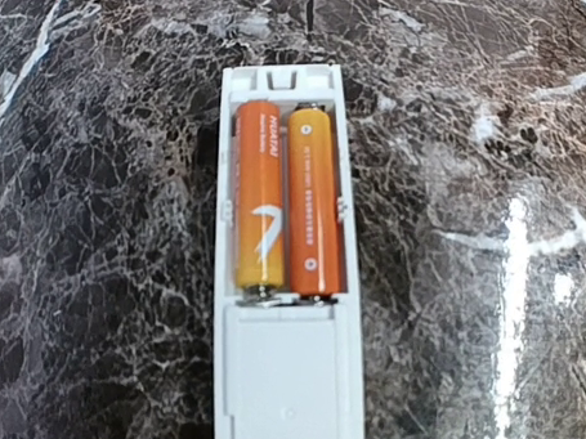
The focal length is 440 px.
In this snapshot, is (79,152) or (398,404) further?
(79,152)

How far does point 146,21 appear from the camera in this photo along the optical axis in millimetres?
143

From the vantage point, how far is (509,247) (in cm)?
11.0

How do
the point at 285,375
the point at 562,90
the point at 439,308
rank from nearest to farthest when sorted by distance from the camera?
1. the point at 285,375
2. the point at 439,308
3. the point at 562,90

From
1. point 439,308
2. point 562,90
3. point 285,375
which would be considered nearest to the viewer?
point 285,375

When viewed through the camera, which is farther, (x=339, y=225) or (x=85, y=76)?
(x=85, y=76)

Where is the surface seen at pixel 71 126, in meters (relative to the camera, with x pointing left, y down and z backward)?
(0.071, -0.031, -0.129)

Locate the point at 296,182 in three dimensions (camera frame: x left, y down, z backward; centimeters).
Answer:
(-0.1, -0.8, -9.5)

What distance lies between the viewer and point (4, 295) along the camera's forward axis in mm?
111

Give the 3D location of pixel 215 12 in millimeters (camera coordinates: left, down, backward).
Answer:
(26, -73, -142)

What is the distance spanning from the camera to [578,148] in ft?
0.393

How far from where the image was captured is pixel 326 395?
3.13 inches

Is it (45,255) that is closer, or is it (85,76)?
(45,255)

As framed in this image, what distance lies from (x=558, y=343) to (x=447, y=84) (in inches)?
3.26

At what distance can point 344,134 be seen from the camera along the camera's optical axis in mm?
100

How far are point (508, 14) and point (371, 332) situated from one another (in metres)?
0.125

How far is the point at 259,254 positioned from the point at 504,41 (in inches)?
4.55

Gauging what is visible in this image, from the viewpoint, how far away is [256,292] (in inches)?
3.46

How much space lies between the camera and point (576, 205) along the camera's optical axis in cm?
11.4

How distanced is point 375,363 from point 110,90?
11.6cm

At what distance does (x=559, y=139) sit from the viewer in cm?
12.1

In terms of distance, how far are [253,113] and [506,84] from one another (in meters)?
0.085
